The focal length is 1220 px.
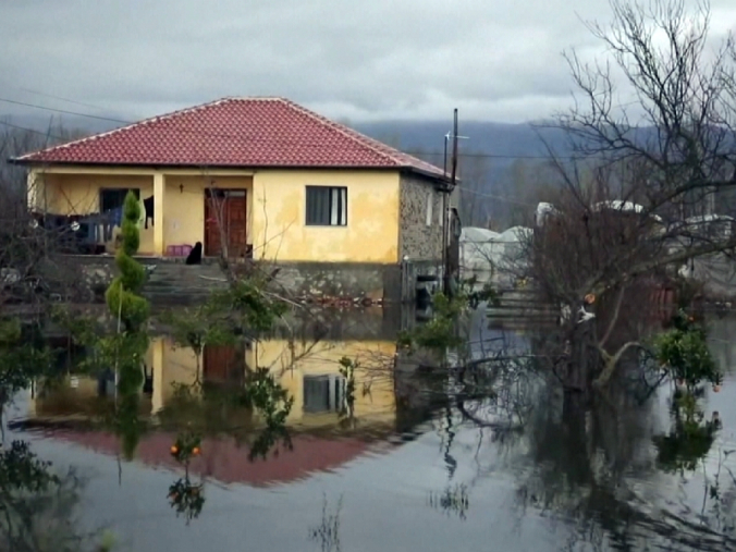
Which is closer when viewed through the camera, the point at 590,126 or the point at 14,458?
the point at 14,458

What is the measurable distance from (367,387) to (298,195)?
1846 cm

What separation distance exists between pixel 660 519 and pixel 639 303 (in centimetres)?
902

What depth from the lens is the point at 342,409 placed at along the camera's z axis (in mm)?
15442

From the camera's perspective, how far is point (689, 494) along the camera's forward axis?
449 inches

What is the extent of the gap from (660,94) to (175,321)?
8888 millimetres

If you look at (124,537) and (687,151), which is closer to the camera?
(124,537)

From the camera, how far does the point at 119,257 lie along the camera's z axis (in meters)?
21.2

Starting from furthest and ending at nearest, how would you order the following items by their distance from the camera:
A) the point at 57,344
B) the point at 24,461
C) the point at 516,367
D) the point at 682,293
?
the point at 682,293
the point at 57,344
the point at 516,367
the point at 24,461

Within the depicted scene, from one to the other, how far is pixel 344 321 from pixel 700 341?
42.8 feet

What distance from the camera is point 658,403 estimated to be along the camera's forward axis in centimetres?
1650

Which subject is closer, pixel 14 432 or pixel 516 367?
pixel 14 432

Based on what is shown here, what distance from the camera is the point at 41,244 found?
51.9 ft

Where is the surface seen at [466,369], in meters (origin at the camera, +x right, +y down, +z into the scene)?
(1.37, 1.31, 17.07)

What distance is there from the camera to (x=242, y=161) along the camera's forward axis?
35.2 meters

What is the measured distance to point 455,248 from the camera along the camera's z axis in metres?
42.0

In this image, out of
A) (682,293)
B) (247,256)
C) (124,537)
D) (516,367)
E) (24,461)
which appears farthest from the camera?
(247,256)

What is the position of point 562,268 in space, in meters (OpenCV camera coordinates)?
(2.71, -0.11, 17.14)

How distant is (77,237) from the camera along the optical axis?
3268 cm

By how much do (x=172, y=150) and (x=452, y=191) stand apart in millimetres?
11623

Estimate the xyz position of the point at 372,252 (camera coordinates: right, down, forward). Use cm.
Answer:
(14, -68, 3483)

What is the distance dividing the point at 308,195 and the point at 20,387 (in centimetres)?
2067

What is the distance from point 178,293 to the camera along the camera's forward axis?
32722mm
